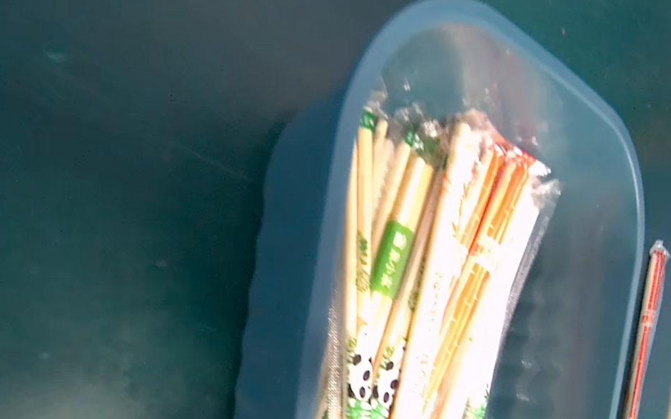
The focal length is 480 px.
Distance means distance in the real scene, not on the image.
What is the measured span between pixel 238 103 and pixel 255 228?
0.126ft

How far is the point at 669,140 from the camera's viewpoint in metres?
0.347

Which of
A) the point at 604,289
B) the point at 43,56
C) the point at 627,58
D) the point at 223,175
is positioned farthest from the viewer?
the point at 627,58

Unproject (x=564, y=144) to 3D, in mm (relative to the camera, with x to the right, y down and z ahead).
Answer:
(90, -23, 190)

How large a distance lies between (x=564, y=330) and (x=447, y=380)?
0.065 metres

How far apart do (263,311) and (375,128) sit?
76 mm

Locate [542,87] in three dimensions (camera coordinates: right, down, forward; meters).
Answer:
(0.068, -0.036, 0.163)

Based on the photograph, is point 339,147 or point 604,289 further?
point 604,289

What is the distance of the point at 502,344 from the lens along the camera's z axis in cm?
21.7

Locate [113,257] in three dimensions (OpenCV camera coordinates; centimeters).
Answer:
(-6.5, 1.4, 14.7)

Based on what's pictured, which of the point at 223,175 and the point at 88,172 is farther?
the point at 223,175

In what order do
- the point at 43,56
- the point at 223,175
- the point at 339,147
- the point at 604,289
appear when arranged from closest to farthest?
the point at 339,147
the point at 43,56
the point at 223,175
the point at 604,289

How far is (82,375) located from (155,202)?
52 millimetres

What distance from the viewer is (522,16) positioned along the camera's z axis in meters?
0.249

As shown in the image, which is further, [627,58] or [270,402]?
[627,58]

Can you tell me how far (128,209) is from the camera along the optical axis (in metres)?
0.149

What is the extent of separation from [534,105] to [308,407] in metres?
0.124

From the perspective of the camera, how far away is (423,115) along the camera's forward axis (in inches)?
7.23

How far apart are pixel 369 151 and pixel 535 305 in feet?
0.383

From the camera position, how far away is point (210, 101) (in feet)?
0.537

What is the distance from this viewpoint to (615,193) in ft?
0.642

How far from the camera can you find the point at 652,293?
0.341 metres

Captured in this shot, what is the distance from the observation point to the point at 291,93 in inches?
7.07
